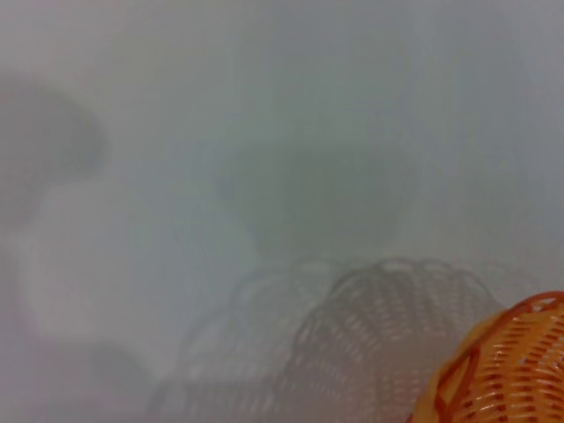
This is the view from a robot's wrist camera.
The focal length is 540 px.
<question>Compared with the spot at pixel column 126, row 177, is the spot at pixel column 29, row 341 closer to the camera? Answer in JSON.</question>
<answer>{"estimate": true}</answer>
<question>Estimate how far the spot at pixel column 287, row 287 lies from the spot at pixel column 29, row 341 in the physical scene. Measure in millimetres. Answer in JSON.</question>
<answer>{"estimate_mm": 101}</answer>
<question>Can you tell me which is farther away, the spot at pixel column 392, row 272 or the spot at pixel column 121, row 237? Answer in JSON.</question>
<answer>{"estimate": "spot at pixel column 392, row 272"}</answer>
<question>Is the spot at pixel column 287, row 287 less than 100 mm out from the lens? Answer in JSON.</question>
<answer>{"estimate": false}</answer>
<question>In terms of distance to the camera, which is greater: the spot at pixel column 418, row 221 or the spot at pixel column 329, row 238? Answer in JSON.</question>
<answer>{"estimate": "spot at pixel column 418, row 221"}</answer>
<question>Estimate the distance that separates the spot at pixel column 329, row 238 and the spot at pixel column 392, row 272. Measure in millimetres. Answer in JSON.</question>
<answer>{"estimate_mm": 43}</answer>
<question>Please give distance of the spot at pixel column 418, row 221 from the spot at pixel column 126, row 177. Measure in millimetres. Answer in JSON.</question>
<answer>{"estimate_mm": 157}</answer>
